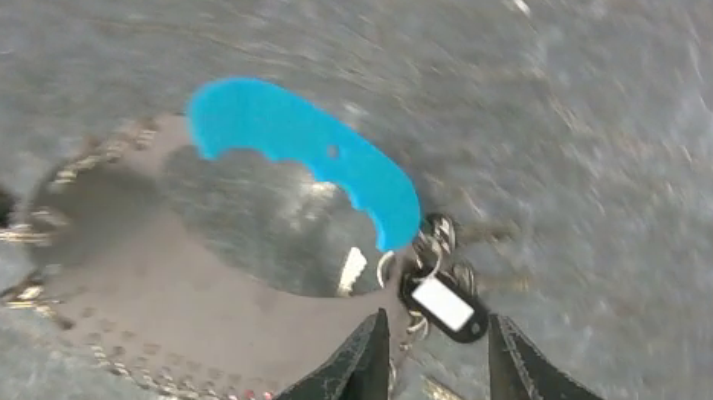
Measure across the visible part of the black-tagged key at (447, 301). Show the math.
Physical span ≈ 2.3 cm
Endpoints: (432, 323), (459, 286)
Apparent span = sqrt((459 - 432)^2 + (323 - 286)^2) = 46 px
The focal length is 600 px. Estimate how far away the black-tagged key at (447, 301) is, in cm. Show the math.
Depth = focal length * physical span / apparent span = 600 * 2.3 / 46 = 30.0 cm
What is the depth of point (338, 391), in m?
0.095
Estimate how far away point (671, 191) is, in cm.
29.6
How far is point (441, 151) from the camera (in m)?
0.304
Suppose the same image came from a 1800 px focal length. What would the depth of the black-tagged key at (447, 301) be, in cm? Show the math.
Depth = focal length * physical span / apparent span = 1800 * 2.3 / 46 = 90.0 cm
